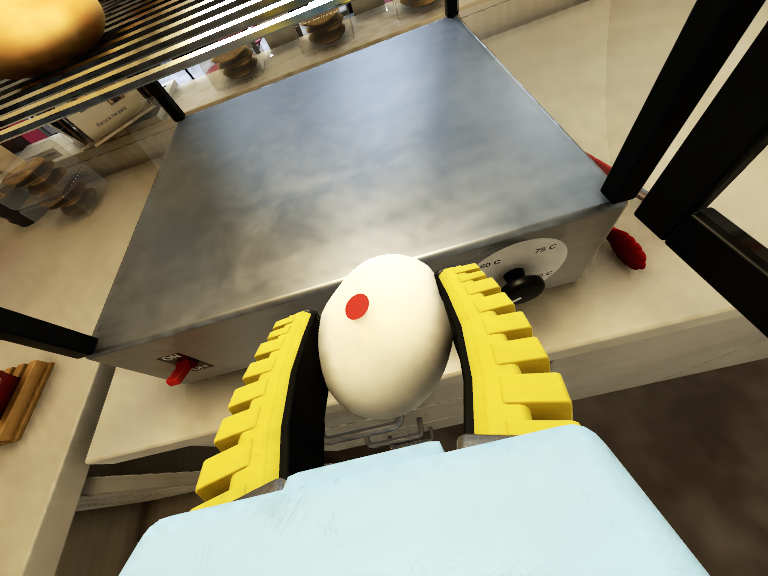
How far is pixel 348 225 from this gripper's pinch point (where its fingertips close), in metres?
0.130

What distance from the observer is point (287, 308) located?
23.3 cm

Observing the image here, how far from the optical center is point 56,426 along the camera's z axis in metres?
0.352

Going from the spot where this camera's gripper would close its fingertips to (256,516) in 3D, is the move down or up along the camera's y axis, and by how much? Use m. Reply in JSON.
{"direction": "down", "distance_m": 0.022}

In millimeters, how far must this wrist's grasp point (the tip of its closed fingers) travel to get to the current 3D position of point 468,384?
71

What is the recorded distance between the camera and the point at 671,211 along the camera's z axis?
6.22 inches

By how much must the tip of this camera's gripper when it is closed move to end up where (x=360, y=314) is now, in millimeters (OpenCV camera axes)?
(-8, -4, -26)

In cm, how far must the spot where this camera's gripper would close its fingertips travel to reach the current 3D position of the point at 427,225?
11.3

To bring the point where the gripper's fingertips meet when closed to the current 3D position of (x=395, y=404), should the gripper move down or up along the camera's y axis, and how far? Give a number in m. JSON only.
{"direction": "down", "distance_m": 0.029}

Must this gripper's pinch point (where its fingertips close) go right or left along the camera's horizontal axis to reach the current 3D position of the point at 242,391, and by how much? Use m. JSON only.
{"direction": "left", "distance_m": 0.046}

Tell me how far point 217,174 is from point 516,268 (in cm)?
34.5

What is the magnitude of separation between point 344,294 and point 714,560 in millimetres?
1247

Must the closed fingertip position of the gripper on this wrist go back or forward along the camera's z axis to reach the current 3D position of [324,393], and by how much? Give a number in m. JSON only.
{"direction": "back", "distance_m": 0.021}

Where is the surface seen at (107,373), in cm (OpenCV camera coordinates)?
(-37.9, 11.7, 39.4)

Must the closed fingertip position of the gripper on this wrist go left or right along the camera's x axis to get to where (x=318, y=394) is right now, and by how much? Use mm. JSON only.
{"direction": "left", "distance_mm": 24}

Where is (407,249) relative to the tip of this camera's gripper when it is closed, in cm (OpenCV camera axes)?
(1.9, -4.4, 7.9)

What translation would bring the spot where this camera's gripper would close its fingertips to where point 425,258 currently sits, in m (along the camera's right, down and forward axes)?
(0.032, -0.036, 0.073)

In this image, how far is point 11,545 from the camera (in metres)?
0.292

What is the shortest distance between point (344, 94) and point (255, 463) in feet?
1.354

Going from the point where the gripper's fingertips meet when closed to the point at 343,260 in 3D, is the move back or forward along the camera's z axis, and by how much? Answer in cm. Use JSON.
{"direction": "forward", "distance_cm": 8.9}
